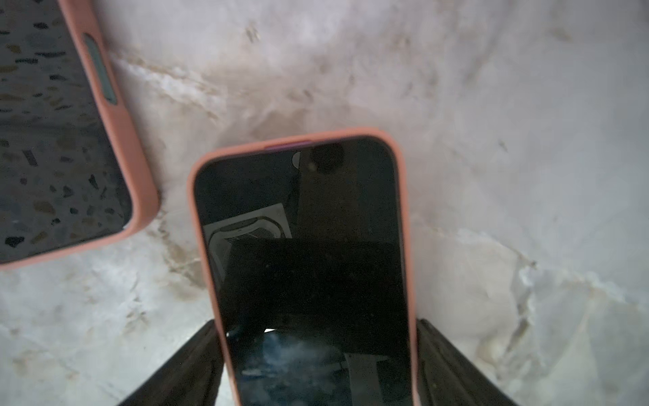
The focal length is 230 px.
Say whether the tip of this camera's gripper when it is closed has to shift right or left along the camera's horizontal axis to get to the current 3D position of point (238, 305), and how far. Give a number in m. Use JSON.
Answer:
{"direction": "left", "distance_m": 0.031}

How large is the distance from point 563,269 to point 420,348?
0.213 ft

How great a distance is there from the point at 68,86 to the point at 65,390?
127 mm

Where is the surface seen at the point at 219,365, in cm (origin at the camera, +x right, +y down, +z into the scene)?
(-3.9, 6.0, 8.9)

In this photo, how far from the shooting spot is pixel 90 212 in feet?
0.265

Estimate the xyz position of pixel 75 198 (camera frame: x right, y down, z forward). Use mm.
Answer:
(-86, -1, 80)

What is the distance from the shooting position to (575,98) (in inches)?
3.17

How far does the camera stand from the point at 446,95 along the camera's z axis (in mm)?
81

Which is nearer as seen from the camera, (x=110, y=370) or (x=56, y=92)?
(x=56, y=92)

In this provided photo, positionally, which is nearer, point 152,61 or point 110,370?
point 152,61

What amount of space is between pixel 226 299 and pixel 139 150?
0.060m

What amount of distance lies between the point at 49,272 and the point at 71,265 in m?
0.011

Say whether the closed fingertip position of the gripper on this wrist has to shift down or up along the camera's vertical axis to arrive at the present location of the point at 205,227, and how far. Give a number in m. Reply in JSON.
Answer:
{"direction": "up", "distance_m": 0.042}

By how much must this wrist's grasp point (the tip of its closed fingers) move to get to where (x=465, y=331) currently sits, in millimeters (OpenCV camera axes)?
(61, 0, 1)

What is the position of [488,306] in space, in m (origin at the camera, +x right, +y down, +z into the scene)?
(0.070, 0.040, 0.094)

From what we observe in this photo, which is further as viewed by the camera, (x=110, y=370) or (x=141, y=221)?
(x=110, y=370)

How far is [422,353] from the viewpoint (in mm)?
88

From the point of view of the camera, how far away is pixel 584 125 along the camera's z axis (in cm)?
8.2

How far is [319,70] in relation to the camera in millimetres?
81

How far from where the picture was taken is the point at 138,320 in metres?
0.099

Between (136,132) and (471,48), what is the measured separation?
125mm

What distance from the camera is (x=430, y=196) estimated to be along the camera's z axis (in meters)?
0.087

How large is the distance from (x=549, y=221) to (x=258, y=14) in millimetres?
129

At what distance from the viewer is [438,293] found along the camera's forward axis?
0.307 feet

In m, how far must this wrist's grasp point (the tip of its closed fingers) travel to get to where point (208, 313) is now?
0.049
